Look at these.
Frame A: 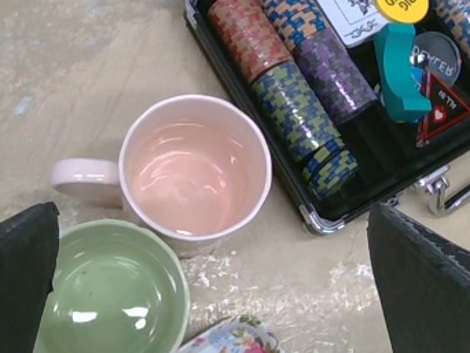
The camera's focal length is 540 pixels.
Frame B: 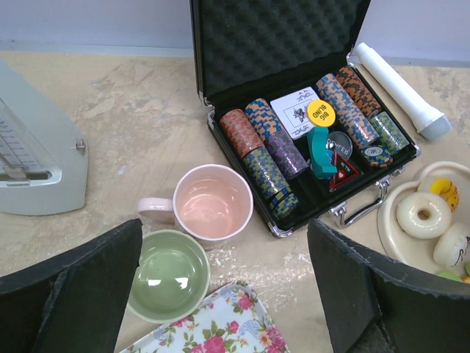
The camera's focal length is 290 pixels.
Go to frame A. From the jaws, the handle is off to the left as seen in the photo.
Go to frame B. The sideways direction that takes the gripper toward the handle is left.
